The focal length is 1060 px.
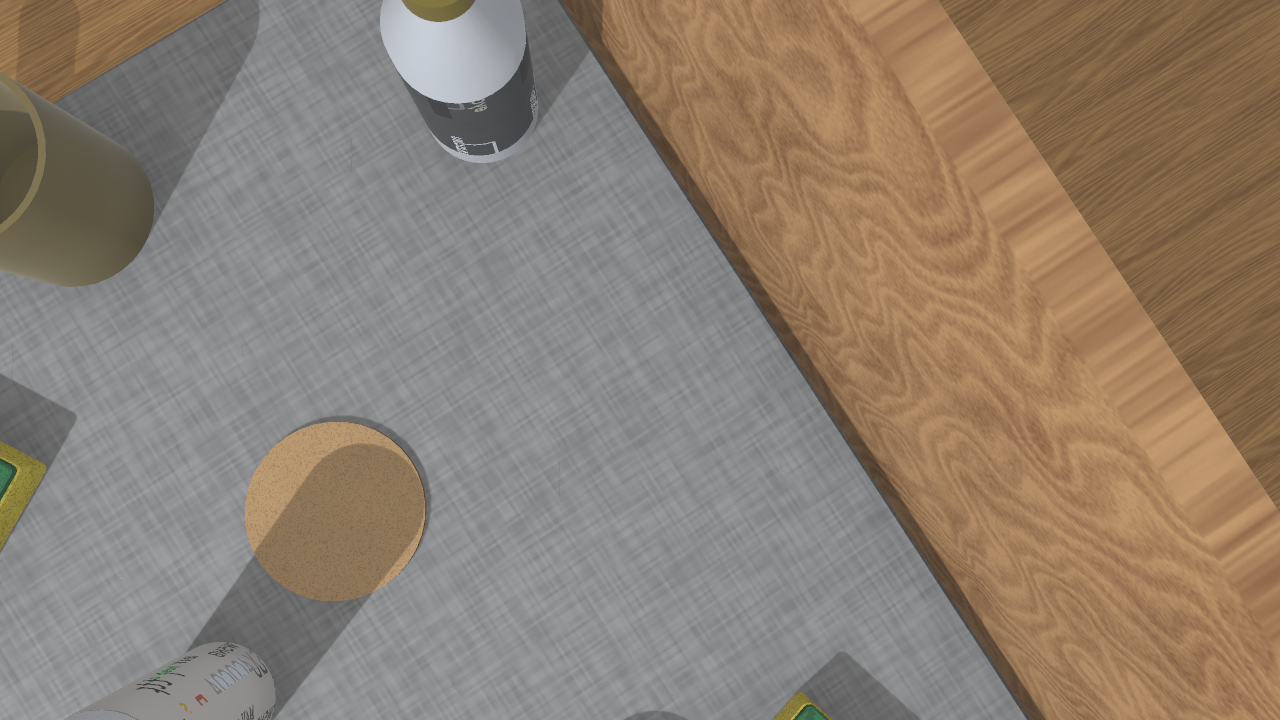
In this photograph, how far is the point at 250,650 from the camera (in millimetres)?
510

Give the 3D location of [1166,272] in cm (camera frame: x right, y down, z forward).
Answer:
(62.3, -10.3, 125.7)

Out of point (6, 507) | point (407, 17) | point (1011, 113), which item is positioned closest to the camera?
point (1011, 113)

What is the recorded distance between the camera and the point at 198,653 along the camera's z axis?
19.01 inches

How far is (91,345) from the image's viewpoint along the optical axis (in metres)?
0.52

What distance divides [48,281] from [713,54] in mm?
335

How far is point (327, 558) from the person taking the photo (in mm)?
515

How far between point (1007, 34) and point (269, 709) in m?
1.13

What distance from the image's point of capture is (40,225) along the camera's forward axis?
17.19 inches

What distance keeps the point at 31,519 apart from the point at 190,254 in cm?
14.9

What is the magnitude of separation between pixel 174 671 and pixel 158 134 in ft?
0.85

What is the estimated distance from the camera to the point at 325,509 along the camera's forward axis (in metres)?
0.52

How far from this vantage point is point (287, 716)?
513mm

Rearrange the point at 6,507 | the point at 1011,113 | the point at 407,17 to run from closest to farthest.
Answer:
the point at 1011,113 < the point at 407,17 < the point at 6,507

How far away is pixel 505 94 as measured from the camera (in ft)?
1.48

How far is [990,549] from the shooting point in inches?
17.65

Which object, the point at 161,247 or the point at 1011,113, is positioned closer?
the point at 1011,113

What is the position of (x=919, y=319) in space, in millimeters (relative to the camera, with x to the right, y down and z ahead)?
(95, -14, 361)

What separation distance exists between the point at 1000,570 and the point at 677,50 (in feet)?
0.85

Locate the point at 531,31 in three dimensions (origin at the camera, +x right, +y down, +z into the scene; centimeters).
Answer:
(-5.5, -16.7, 54.1)

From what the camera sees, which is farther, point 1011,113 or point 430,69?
point 430,69

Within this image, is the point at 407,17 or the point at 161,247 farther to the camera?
the point at 161,247

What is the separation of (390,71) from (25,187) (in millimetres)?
186
